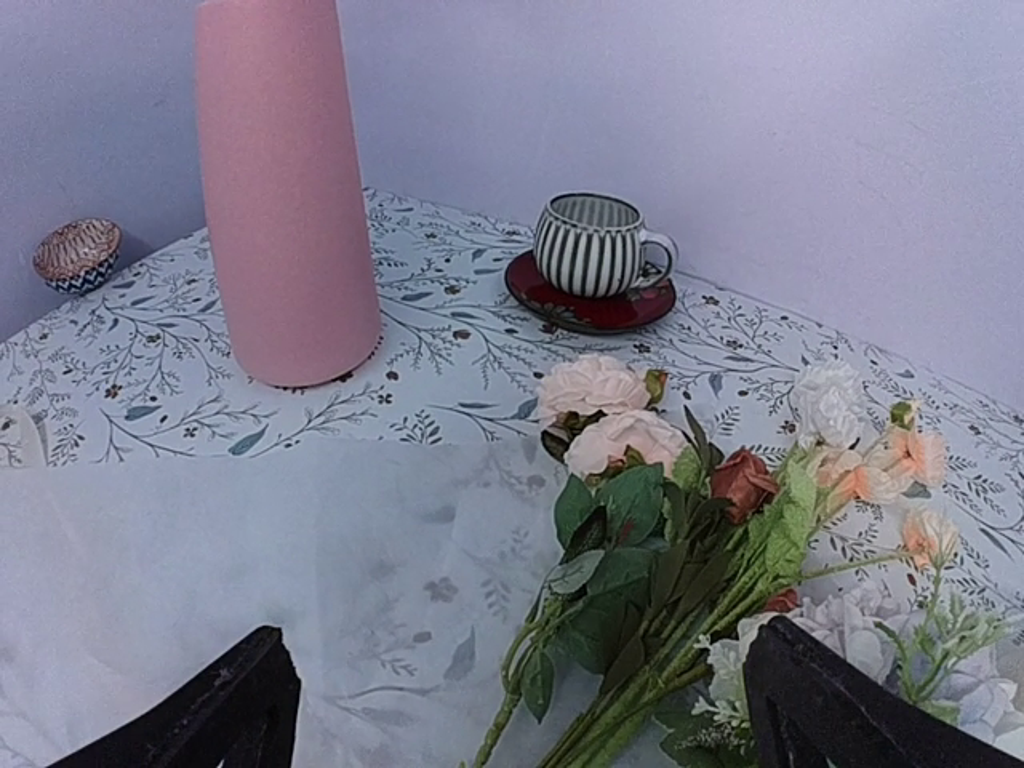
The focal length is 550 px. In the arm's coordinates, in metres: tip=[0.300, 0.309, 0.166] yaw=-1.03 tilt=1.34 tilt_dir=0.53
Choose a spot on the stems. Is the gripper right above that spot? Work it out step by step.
Stems: at (640, 639)
Spot straight below the gripper: below the image
Offset right in the image ≈ 0.061 m
Offset up in the image ≈ 0.063 m
Image right, in the arm's axes = (cos(yaw), sin(yaw)) = (cos(-1.03), sin(-1.03)) = (0.515, -0.857)
Image up, in the arm's axes = (-sin(yaw), cos(yaw)) = (0.857, 0.515)
Move = offset right × image right + offset up × image up = 0.061 × (0.515, -0.857) + 0.063 × (0.857, 0.515) = (0.085, -0.020) m
Target = tip + move = (0.300, 0.309) + (0.085, -0.020) = (0.385, 0.289) m
Length of the move = √(0.085² + (-0.020)²) = 0.087 m
Lined up (within 0.02 m)? 0.087 ≥ 0.02, so no
